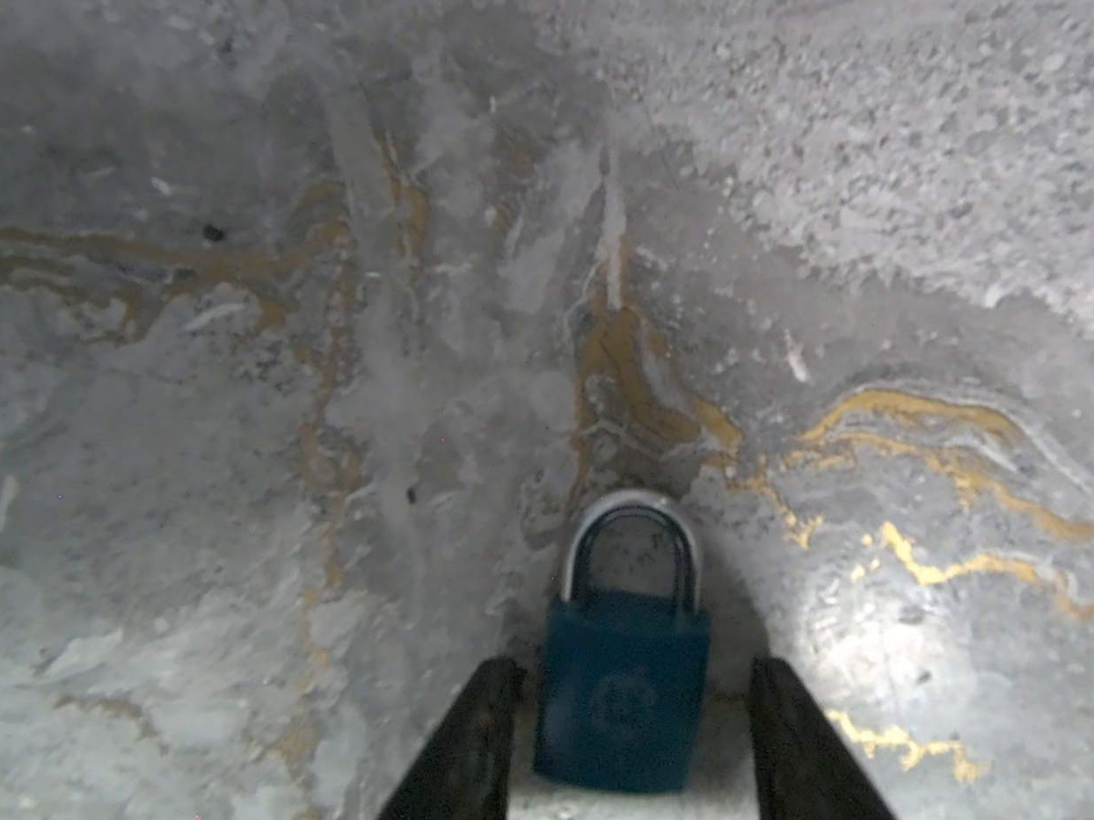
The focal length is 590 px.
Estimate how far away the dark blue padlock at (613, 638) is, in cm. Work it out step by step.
True size ≈ 2.4 cm
Opposite edges: (548, 632), (708, 649)
Size in pixels = √((708 − 548)² + (649 − 632)²) = 161 px
Depth = focal length × true size / size in pixels = 590 × 2.4 / 161 = 8.8 cm
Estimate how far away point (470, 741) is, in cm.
7.9
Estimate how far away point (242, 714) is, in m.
0.099
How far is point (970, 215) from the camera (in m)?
0.090
